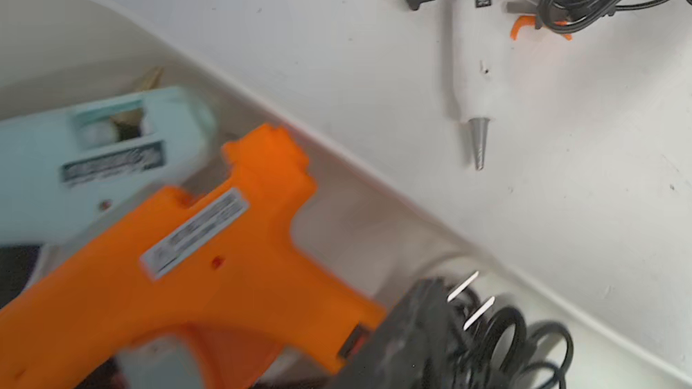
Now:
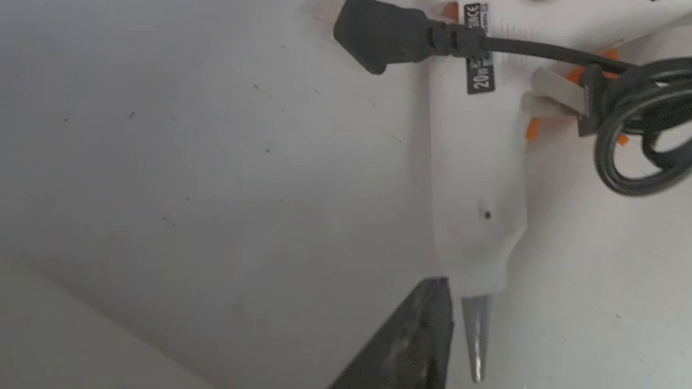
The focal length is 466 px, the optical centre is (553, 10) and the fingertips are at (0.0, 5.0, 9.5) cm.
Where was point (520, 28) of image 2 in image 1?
out of view
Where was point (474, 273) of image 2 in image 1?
[477, 104]
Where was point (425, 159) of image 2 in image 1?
[445, 60]
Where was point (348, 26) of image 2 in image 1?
out of view
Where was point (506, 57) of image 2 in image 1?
out of view
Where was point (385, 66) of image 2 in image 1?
[421, 4]
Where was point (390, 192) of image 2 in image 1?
[421, 78]
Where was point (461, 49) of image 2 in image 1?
out of view
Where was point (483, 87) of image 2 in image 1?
[484, 4]
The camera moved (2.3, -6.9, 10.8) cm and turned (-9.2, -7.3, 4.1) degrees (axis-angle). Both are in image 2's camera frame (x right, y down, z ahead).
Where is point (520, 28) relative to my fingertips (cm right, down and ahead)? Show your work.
Same point in image 1: out of view, so can't triangulate
Depth by eye ≈ 16.5 cm
Right of the camera = (x - centre x) × depth / focal length = (520 - 553) × 16.5 / 466 = -1.2 cm
Down from the camera = (y - centre y) × depth / focal length = (28 - 10) × 16.5 / 466 = 0.6 cm
Offset = (right, down, depth) - fingertips = (-1.2, 0.6, 16.5) - (0.0, 5.0, 9.5) = (-1.2, -4.4, 7.0) cm
Is that point where the fingertips would close? no
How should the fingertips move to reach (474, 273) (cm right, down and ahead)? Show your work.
Same point in image 1: (477, 104)
Lens distortion: small
Without the rotation = (477, 104) rotated by (9.2, 7.3, -4.1) degrees = (542, 30)
Disparity in y = 30 - 273 = -243 px
Pixels from centre = 30 - 10 = 20 px
Depth = (focal length × move down - pixels from centre × move ahead) / disparity = (466 × (-6.9) - 20 × 10.8) / (-243) = (-3215.4 - 216) / (-243) = -3431.4 / (-243) = 14.1 cm
Right of the camera ≈ -2.5 cm
Down from the camera ≈ 7.4 cm
Offset = (right, down, depth) - fingertips = (-2.5, 7.4, 14.1) - (0.0, 5.0, 9.5) = (-2.5, 2.4, 4.6) cm
Is that point where the fingertips would close? no
